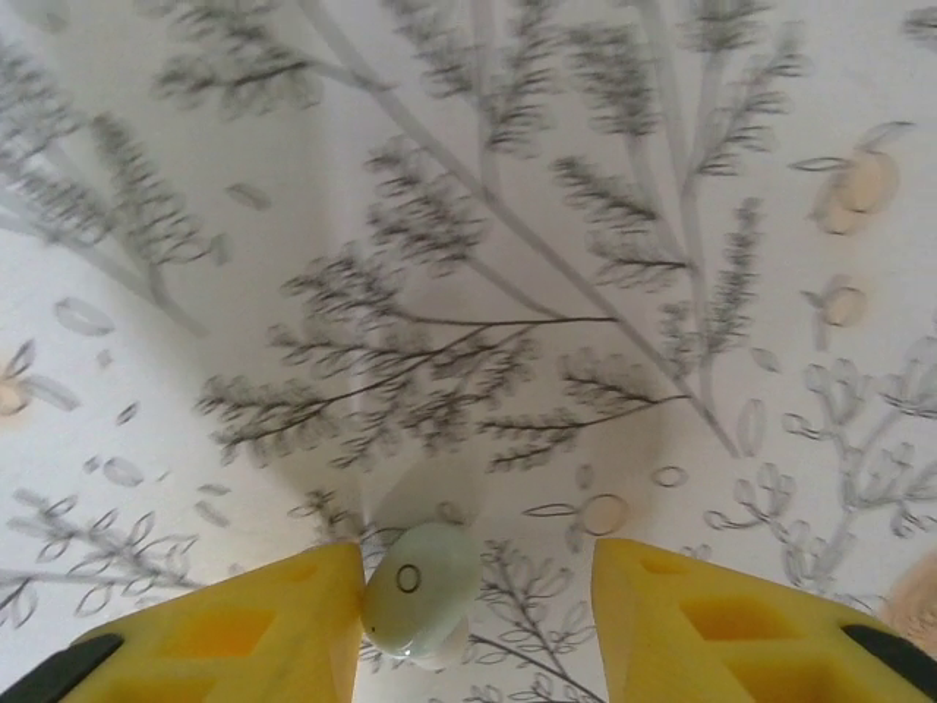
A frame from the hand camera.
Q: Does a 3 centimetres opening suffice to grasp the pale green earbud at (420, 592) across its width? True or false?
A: True.
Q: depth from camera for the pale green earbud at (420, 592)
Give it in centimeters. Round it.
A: 9 centimetres.
